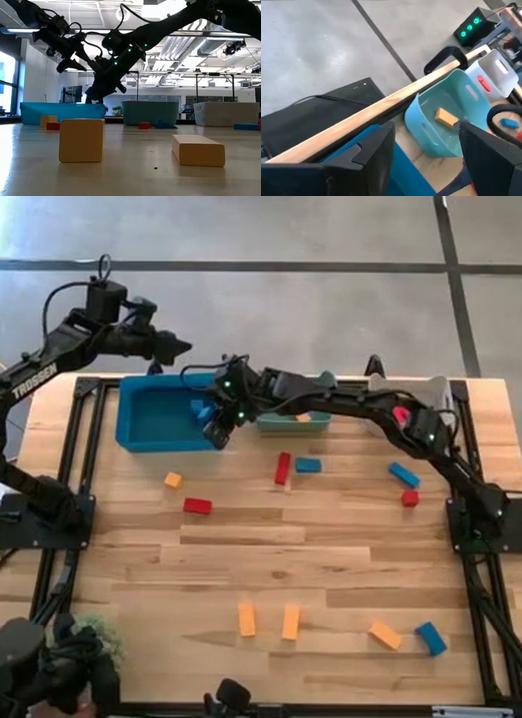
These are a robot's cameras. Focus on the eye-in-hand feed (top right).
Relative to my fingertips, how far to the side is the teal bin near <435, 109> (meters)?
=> Right: 0.041 meters
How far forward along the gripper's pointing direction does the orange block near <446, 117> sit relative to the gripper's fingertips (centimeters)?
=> Roughly 28.3 centimeters
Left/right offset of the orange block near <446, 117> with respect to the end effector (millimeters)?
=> Right: 64 millimeters
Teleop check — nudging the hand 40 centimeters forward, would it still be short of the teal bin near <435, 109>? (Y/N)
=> N
